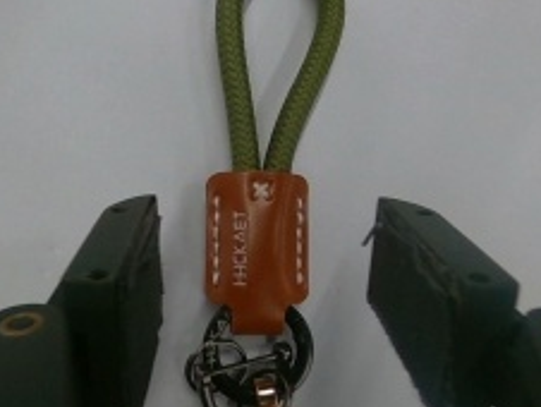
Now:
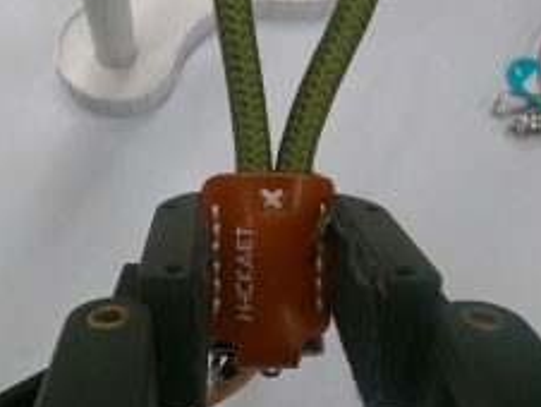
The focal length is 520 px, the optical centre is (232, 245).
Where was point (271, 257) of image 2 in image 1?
moved
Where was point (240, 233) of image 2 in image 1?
moved
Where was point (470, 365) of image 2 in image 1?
on the gripper
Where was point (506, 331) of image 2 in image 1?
on the gripper
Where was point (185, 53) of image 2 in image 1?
out of view
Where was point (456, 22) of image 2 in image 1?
out of view
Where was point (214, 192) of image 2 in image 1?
on the gripper
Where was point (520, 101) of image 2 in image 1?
out of view
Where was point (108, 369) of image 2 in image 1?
on the gripper
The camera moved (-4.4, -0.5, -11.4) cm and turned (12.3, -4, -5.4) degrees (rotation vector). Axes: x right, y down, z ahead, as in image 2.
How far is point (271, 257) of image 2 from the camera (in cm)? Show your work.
In image 1: it moved, so can't triangulate
Estimated depth ~ 9.5 cm
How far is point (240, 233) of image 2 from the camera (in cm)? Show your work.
In image 1: it moved, so can't triangulate
Estimated depth ~ 9.5 cm
